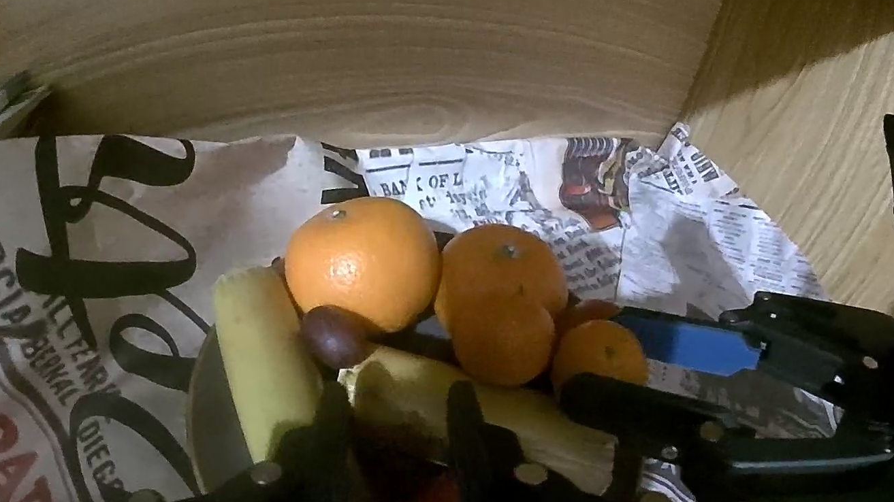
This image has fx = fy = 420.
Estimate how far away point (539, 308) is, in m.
0.143
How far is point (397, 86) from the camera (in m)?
0.231
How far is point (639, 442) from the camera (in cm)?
9.4
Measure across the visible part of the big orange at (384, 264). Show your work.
Real span ≈ 6.4 cm
Endpoints: (290, 239), (438, 279)
Span in the image = sqrt((438 - 290)^2 + (279 - 239)^2) = 153 px
